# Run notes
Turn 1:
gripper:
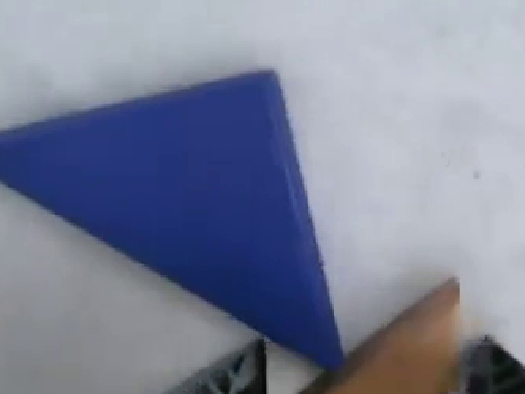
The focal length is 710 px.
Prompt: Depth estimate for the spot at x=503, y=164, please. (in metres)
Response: 0.111 m

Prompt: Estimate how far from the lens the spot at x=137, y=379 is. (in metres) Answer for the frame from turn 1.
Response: 0.128 m

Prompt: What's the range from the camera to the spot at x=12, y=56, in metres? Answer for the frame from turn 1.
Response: 0.111 m

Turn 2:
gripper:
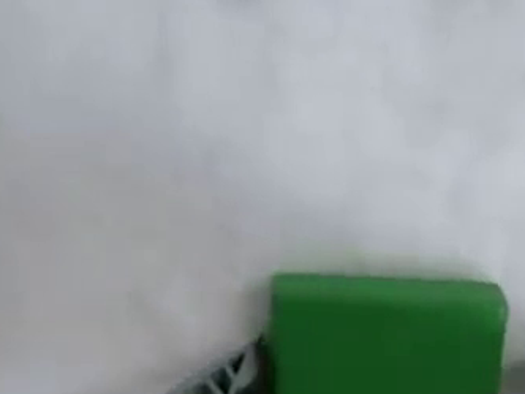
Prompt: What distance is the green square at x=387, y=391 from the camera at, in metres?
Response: 0.104 m

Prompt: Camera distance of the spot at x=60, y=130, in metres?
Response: 0.104 m

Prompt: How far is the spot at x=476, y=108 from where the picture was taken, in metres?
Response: 0.099 m

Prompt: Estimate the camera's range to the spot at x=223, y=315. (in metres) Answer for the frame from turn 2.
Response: 0.111 m

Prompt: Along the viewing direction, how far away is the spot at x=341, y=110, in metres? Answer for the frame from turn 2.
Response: 0.101 m

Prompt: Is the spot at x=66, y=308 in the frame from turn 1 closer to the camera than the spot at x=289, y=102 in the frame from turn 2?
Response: no

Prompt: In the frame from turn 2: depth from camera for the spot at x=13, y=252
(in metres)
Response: 0.110 m

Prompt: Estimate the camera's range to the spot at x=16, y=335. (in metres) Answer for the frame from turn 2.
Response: 0.114 m

